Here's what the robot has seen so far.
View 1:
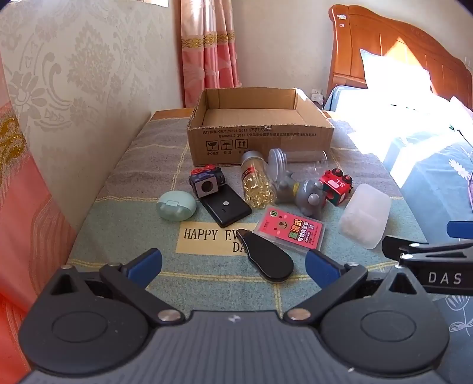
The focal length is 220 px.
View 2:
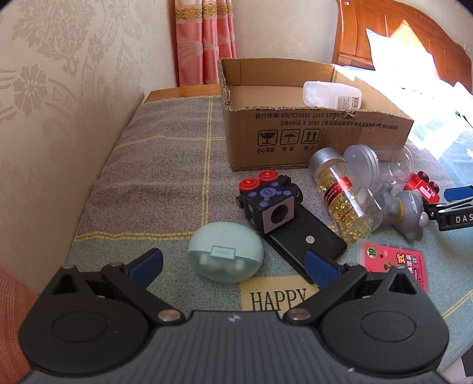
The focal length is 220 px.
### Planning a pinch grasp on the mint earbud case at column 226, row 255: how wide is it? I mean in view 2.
approximately 58mm

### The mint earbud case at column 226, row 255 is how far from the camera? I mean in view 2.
approximately 158mm

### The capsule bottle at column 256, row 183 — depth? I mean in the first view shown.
approximately 297mm

